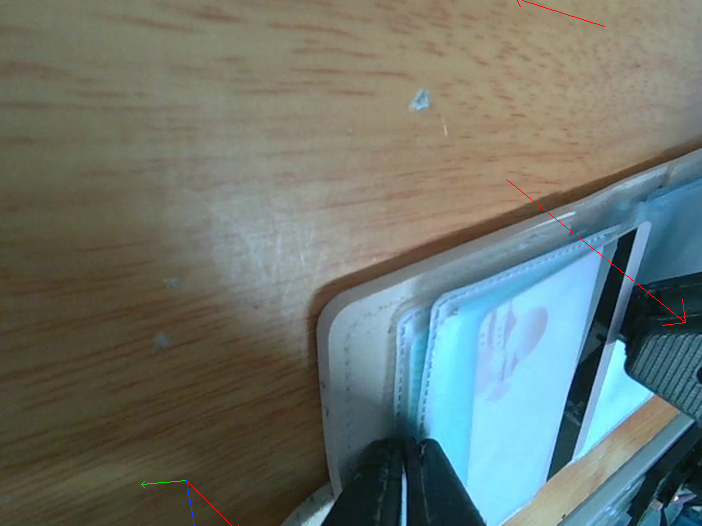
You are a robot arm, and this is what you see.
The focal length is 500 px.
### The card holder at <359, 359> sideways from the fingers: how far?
I'd say 7 mm to the left.

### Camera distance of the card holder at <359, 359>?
77 mm from the camera.

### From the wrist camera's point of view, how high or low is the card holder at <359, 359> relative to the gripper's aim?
It's 29 mm up.

